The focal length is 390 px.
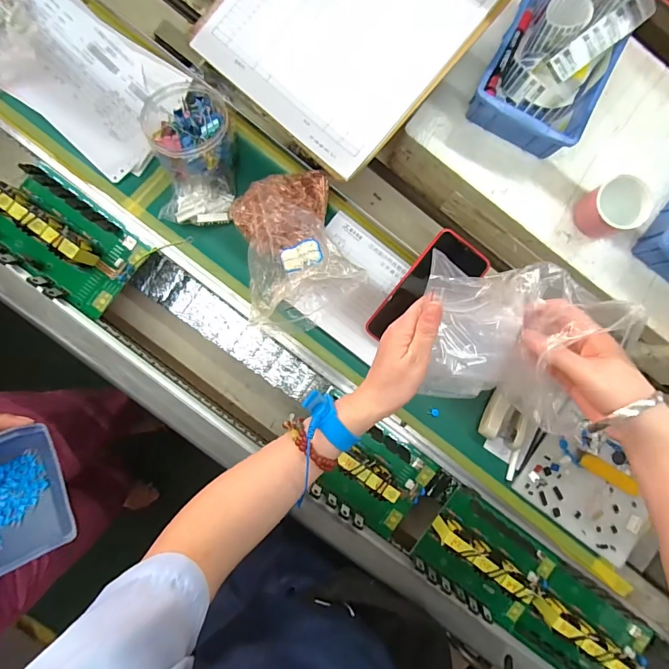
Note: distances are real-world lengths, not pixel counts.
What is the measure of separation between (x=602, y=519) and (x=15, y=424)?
0.684 meters

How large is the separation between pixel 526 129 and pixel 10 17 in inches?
24.85

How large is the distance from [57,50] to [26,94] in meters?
0.070

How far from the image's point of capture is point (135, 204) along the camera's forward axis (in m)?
0.491

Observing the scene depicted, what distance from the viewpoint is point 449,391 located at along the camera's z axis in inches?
14.88

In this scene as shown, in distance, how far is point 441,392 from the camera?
14.94 inches

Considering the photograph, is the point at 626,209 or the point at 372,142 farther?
the point at 626,209

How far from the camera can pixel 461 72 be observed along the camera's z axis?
1.626 ft

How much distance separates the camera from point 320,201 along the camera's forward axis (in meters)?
0.478

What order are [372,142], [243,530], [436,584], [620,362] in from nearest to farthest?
[620,362], [243,530], [372,142], [436,584]

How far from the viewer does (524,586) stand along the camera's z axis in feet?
1.609

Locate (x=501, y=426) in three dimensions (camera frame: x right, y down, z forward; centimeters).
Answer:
(21.9, 12.1, 51.3)

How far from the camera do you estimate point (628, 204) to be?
1.535 feet

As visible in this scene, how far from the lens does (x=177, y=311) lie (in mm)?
610

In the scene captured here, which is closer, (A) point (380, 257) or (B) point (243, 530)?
(B) point (243, 530)

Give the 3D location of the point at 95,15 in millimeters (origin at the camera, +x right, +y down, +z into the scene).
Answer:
(-302, -402, 494)

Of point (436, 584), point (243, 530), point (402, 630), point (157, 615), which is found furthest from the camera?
point (436, 584)

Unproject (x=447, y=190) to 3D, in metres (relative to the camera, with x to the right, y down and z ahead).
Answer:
(0.159, -0.202, 0.550)

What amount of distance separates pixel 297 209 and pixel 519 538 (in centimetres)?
53.1

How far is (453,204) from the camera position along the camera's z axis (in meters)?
0.570

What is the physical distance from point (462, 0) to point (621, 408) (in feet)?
1.390

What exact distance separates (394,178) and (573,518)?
55.4cm

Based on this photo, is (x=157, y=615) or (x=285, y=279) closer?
(x=157, y=615)
